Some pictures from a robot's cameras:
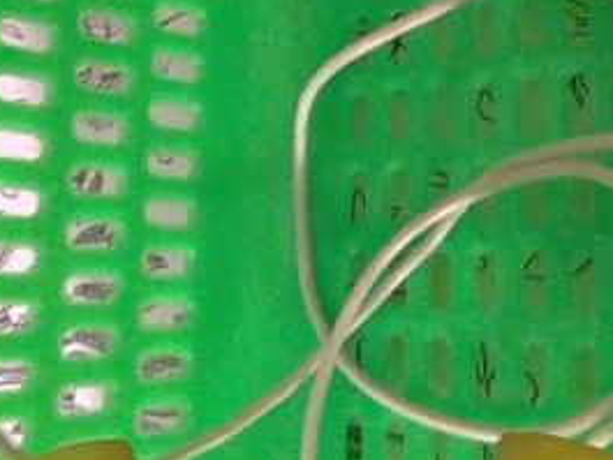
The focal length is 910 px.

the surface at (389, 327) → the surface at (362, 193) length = 1.9 centimeters
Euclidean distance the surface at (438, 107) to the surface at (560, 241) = 2.5 centimeters
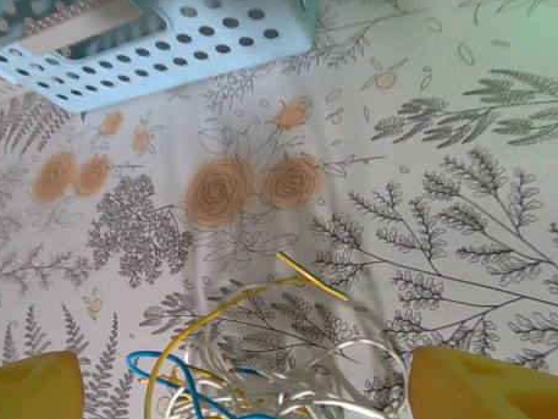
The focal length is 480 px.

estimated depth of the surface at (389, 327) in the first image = 12.8 centimeters
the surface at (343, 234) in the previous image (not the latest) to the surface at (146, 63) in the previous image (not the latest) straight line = 3.8 centimeters
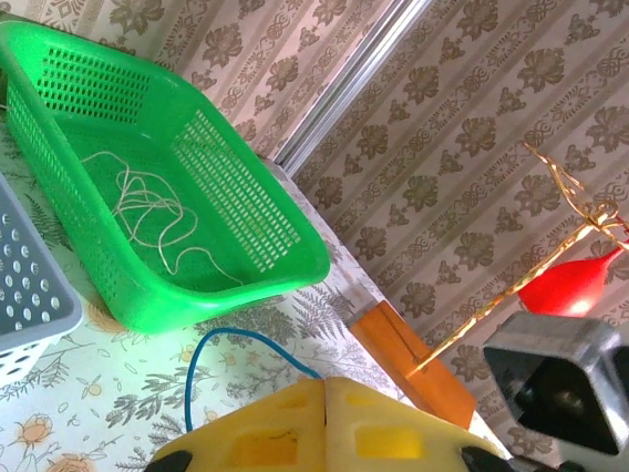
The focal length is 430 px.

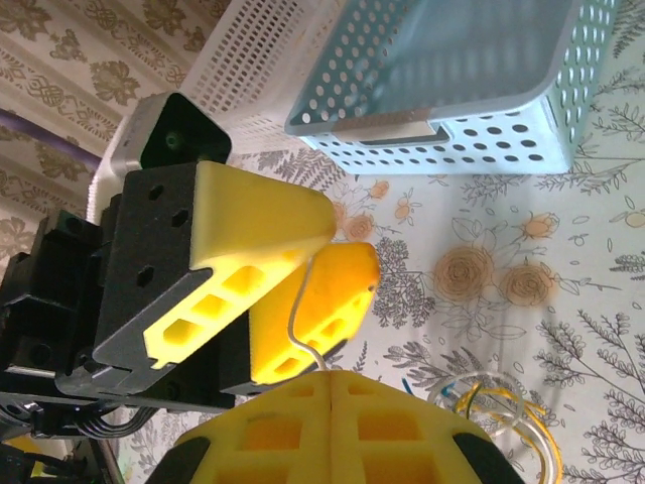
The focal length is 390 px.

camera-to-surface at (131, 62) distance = 61.5 centimeters
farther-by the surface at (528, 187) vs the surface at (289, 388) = 17.6 centimeters
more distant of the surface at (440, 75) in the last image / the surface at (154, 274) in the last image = The surface at (440, 75) in the last image
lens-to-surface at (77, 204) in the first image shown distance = 12.1 centimeters
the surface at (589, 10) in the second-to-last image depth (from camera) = 63.6 centimeters
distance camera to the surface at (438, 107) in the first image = 12.5 centimeters
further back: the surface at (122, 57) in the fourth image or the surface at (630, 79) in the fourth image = The surface at (122, 57) in the fourth image
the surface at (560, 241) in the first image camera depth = 11.6 centimeters
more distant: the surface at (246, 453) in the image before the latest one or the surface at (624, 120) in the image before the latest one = The surface at (624, 120) in the image before the latest one
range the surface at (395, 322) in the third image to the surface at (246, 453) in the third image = 62.4 centimeters
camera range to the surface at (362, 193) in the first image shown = 13.1 centimeters
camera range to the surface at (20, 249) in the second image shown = 30.5 centimeters
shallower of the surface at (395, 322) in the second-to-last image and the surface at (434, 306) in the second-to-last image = The surface at (395, 322) in the second-to-last image
